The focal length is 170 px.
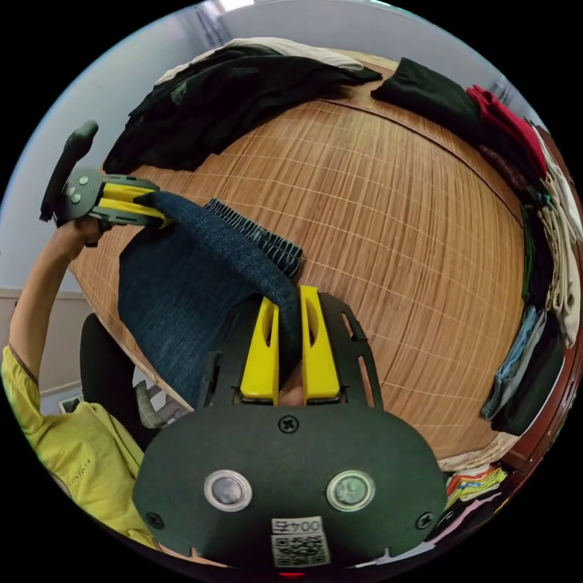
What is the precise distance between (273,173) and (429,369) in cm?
54.4

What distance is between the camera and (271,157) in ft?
1.080

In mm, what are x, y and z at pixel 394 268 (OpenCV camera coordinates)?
(202, -51, 287)

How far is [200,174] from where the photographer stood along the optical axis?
35.4cm

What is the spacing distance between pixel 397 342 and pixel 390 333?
0.080ft

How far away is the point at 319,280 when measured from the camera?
0.305 meters

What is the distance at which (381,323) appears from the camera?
28.6 cm

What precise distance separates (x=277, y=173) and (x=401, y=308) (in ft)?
1.271

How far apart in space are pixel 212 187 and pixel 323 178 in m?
0.265

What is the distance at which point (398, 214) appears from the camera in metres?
0.288

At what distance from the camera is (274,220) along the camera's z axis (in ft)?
1.058

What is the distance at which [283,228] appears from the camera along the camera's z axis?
0.320m

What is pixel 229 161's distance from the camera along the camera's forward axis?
34.4cm

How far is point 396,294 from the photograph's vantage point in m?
0.284

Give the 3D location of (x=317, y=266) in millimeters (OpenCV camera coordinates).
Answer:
(52, -53, 308)

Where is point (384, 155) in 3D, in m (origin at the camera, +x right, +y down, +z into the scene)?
(0.234, -0.343, 0.293)

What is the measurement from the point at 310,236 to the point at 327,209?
0.068 meters

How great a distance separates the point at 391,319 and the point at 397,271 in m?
0.093
